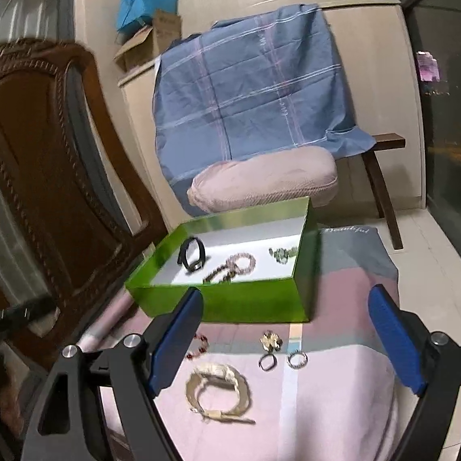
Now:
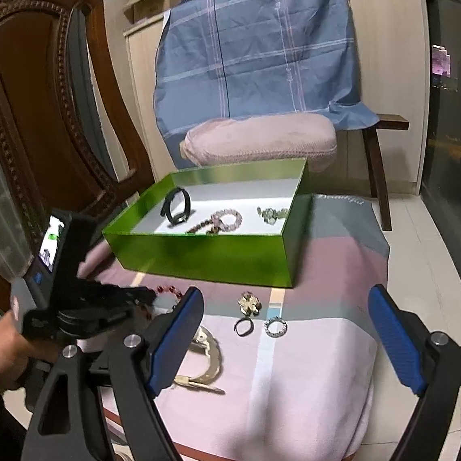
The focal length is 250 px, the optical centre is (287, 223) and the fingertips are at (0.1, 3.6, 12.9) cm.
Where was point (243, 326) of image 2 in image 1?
[267, 362]
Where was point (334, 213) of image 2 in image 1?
[341, 246]
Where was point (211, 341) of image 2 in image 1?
[239, 378]
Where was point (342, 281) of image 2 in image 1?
[354, 310]
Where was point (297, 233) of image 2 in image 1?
[308, 270]
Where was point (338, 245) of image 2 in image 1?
[348, 277]
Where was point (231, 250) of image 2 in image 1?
[248, 293]
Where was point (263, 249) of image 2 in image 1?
[278, 290]
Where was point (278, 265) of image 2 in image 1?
[294, 302]
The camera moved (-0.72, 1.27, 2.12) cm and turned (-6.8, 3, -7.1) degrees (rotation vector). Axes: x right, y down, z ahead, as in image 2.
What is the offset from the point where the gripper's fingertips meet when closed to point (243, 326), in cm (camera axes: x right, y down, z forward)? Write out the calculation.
Match in image 1: (267, 362)
Lens distortion: too large to triangulate
Estimated depth: about 23.6 cm
Right of the camera: about -4.5 cm
Down from the camera: about 10.5 cm
From the fingertips = (right, down, depth) - fingertips = (-4.5, 10.5, 23.6) - (0.1, 3.6, 12.9) = (-4.6, 6.9, 10.7) cm
Between the fingers? no
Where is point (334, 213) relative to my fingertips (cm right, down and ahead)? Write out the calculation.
Match in image 1: (341, 246)
Lens distortion: small
With the camera's turn undone = (341, 246) rotated by (6.8, -3, 7.1) degrees = (326, 222)
Parallax in y = 222 - 213 = 9 px, too small to triangulate
Estimated depth: about 37.6 cm
Right of the camera: about 7.2 cm
Down from the camera: about -1.6 cm
From the fingertips = (right, down, depth) - fingertips = (7.2, -1.6, 37.6) - (0.1, 3.6, 12.9) = (7.1, -5.2, 24.7) cm
Between the fingers? no
